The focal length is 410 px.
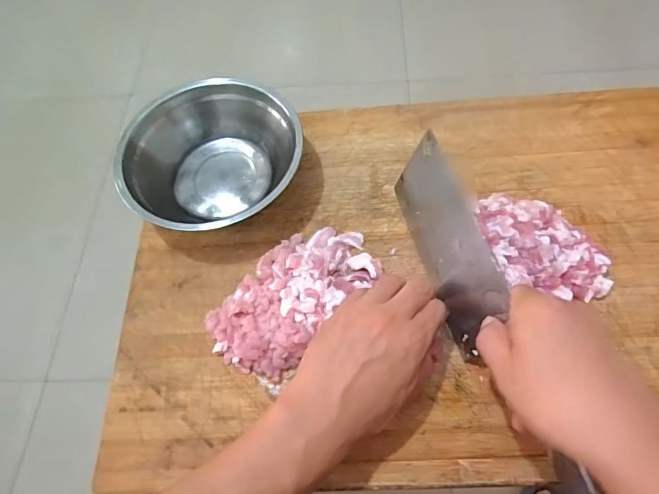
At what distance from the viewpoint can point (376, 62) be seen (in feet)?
4.702

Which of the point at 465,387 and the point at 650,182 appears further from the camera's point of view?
the point at 650,182

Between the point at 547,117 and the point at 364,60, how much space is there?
109.7 cm

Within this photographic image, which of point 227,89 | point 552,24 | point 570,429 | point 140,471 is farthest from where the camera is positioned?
point 552,24

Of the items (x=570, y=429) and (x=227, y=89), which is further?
(x=227, y=89)

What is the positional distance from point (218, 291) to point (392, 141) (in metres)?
0.249

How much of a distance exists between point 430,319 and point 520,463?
0.133m

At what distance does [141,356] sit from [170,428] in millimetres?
72

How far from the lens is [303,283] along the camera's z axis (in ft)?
1.204

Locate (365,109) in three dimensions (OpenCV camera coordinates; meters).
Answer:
(0.043, -0.162, 0.480)

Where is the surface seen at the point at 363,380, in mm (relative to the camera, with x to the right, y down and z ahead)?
(23, 91, 277)

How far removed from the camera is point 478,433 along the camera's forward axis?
0.327 metres

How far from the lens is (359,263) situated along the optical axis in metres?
0.390

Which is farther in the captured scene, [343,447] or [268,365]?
[268,365]

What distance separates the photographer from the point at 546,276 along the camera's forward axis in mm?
364

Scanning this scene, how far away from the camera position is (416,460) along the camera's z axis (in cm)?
32.1

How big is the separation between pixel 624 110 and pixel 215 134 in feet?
1.495

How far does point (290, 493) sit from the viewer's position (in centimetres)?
25.3

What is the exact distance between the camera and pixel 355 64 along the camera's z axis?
1.433m

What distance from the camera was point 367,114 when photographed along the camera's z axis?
0.476 m

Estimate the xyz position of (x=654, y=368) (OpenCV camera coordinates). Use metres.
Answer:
(0.270, 0.101, 0.339)

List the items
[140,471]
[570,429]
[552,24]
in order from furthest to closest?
[552,24] → [140,471] → [570,429]

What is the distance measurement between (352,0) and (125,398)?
1.408 meters
